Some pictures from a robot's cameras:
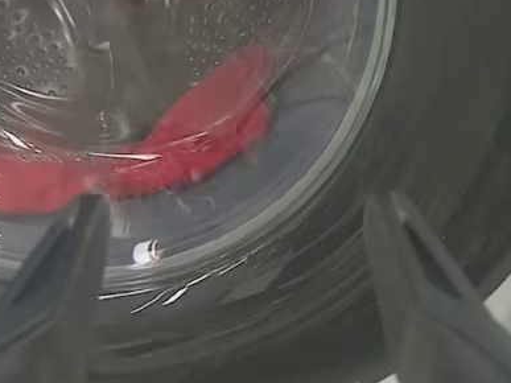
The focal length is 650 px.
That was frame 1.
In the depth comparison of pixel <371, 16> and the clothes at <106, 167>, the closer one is pixel <371, 16>.
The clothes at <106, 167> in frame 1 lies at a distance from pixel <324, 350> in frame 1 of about 163 millimetres.
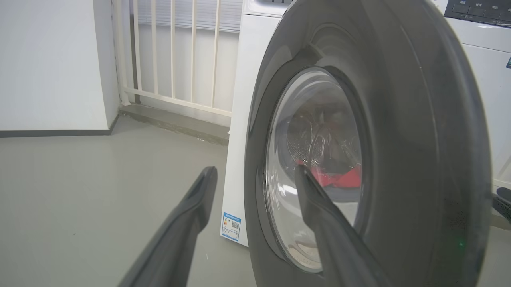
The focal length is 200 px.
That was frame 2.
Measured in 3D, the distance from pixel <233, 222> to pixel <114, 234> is 420 millimetres.
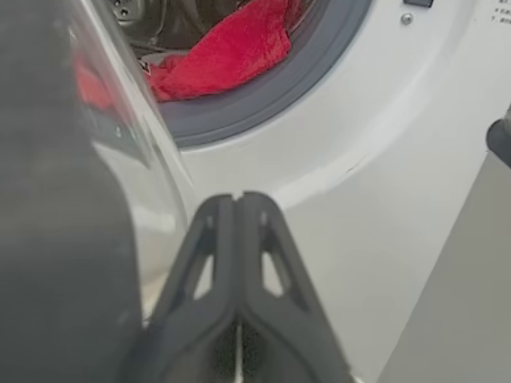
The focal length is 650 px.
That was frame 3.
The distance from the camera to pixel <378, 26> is 455 millimetres.
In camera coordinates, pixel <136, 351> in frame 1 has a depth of 359 millimetres.
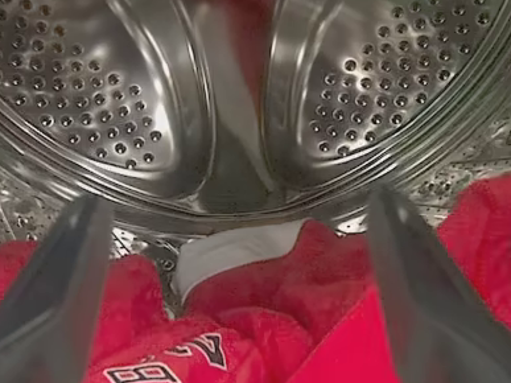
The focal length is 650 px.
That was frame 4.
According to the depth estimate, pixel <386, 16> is 411 millimetres from the camera.
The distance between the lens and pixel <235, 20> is 440 millimetres.
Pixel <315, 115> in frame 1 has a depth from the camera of 345 millimetres.
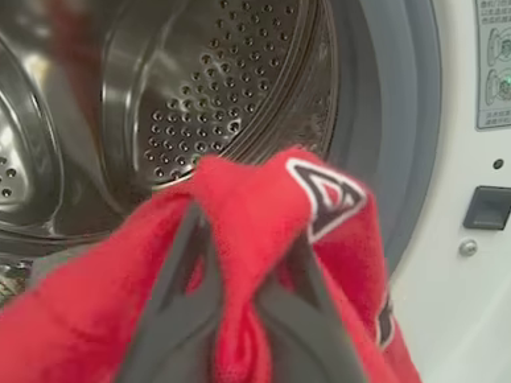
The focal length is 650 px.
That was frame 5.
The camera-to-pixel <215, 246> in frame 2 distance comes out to 661 millimetres.
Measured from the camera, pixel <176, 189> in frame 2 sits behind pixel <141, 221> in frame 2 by 189 millimetres.
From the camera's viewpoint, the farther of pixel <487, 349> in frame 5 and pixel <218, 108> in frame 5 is pixel <218, 108> in frame 5.
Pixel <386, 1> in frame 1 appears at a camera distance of 299 millimetres.
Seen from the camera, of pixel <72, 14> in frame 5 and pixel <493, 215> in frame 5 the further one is pixel <72, 14> in frame 5.
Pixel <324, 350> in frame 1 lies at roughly 353 millimetres from the camera.
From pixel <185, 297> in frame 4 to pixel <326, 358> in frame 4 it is 111 millimetres.
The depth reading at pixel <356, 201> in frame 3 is 535 millimetres.
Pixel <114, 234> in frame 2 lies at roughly 655 millimetres from the camera.
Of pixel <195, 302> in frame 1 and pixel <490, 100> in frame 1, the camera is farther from pixel <195, 302> in frame 1.
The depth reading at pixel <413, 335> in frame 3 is 796 millimetres.
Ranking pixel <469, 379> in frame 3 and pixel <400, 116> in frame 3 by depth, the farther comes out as pixel <469, 379> in frame 3.
